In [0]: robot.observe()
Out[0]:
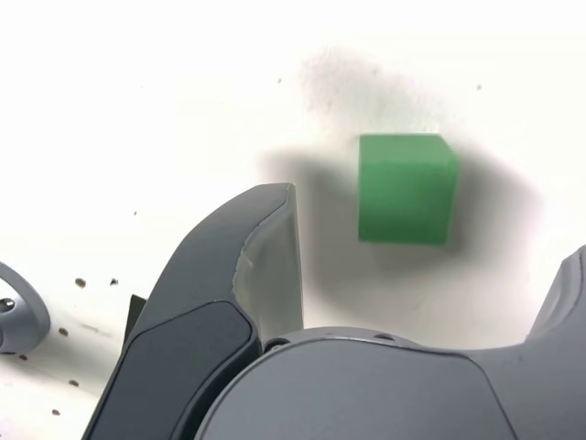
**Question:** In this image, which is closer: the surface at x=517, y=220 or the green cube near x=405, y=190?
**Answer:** The green cube near x=405, y=190 is closer.

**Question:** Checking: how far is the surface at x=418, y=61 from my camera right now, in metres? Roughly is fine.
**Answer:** Somewhere near 0.16 metres.

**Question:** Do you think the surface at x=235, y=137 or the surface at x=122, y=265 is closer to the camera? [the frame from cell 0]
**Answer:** The surface at x=235, y=137 is closer to the camera.

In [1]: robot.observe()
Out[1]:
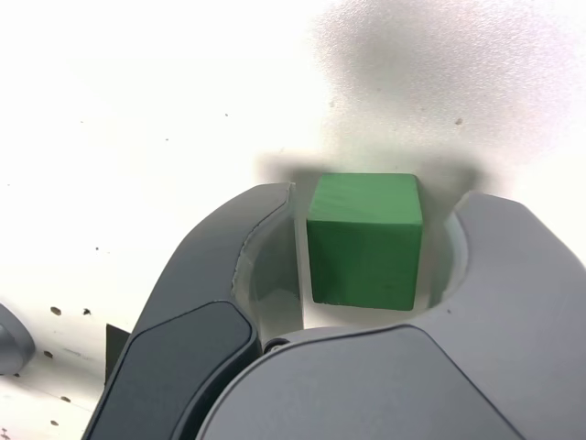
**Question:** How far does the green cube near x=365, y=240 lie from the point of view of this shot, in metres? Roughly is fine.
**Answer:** Estimated at 0.13 metres.

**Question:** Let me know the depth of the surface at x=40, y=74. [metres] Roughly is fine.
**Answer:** Around 0.16 metres.

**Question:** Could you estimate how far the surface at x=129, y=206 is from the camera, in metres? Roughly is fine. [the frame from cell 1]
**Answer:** Roughly 0.20 metres from the viewpoint.

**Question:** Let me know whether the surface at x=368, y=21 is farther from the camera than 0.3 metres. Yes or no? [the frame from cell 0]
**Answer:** No.

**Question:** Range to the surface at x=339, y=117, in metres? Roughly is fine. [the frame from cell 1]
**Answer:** The camera is 0.15 metres from the surface at x=339, y=117.

